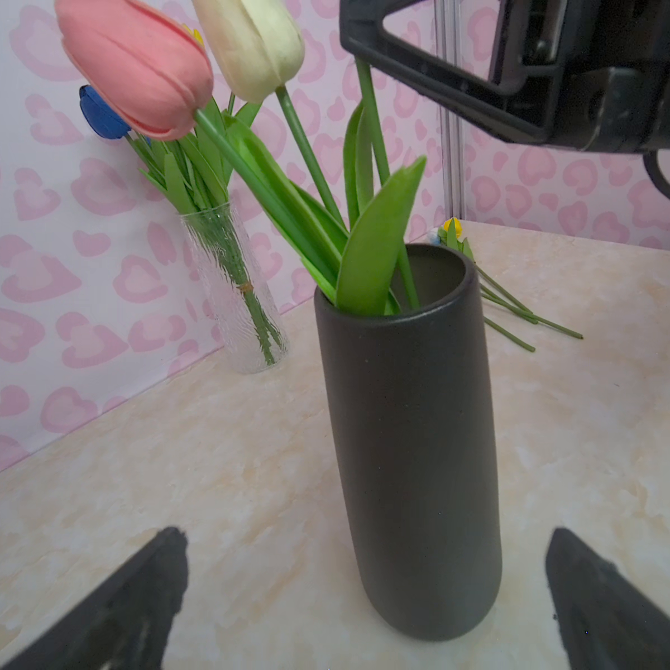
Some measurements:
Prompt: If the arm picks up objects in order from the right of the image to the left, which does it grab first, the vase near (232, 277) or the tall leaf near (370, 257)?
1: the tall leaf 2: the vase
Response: 1

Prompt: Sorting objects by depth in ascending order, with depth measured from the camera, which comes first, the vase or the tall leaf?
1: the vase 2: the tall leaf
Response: 2

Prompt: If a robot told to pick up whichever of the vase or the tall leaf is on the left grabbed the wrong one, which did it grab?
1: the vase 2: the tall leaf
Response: 2

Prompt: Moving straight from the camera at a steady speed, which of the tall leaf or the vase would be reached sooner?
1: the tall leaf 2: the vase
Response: 1

